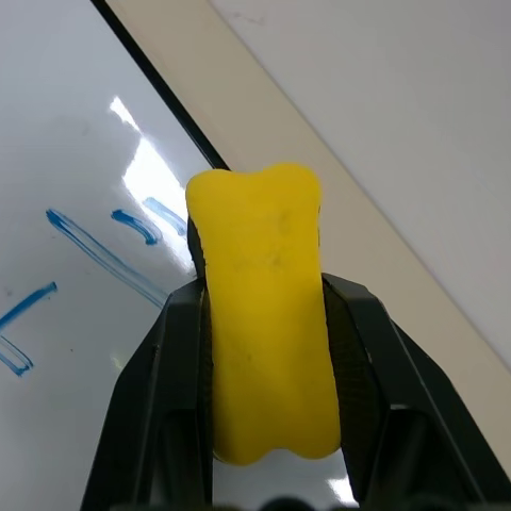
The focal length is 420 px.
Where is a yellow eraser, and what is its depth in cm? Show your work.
Pixel: (275, 398)
Opposite edges: (252, 174), (275, 449)
Apparent span = √((275 − 252)² + (449 − 174)²) = 276 px
True span ≈ 5.8 cm
Depth = focal length × true span / apparent span = 420 × 5.8 / 276 = 8.8 cm
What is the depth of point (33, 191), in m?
0.14
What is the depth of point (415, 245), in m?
0.16
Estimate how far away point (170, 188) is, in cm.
14.4
